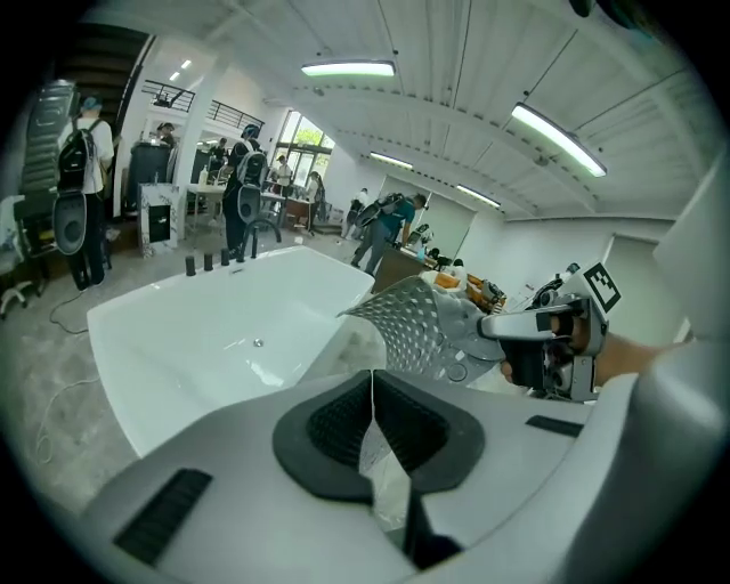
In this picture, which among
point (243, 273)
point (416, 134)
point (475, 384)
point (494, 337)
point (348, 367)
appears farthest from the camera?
point (416, 134)

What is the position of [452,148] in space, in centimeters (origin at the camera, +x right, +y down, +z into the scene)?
(171.0, -278.5, 268.6)

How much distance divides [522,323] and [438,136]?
3874 mm

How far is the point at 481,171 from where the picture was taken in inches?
117.21

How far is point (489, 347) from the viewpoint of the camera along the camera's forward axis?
15.2cm

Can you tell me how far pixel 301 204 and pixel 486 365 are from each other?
452.6 centimetres

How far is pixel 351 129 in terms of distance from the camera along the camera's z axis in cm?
333.8

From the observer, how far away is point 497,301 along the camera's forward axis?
2.93m

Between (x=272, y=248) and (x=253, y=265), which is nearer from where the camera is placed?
(x=253, y=265)

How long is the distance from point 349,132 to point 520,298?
220.29 inches

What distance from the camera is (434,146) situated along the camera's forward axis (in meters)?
2.91

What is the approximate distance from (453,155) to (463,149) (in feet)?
1.39

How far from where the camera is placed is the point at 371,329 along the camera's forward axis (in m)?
1.77

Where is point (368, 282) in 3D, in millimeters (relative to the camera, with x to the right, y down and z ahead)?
(19, -44, 1320)

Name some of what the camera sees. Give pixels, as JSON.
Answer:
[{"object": "mat", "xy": [418, 322]}]

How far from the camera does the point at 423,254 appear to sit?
201.9 cm

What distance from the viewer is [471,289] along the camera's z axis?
4.38 m

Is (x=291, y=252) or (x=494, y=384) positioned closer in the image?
(x=291, y=252)
